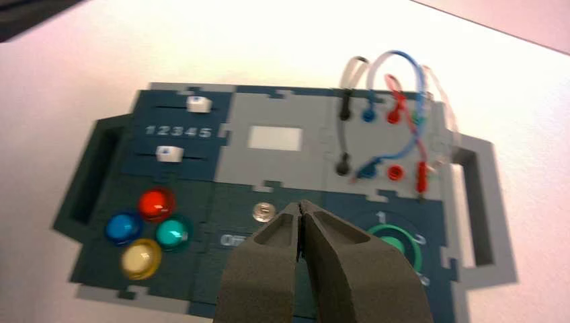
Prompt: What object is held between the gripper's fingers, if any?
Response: Nothing visible

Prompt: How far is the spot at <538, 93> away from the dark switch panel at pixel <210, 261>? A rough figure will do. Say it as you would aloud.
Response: Forty-three centimetres.

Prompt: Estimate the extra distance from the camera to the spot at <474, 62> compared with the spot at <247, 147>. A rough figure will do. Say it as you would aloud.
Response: Nine centimetres.

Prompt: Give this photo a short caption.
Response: Task board with buttons, sliders and cables

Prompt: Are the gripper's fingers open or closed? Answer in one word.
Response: Closed

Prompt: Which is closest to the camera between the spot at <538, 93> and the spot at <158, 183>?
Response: The spot at <158, 183>.

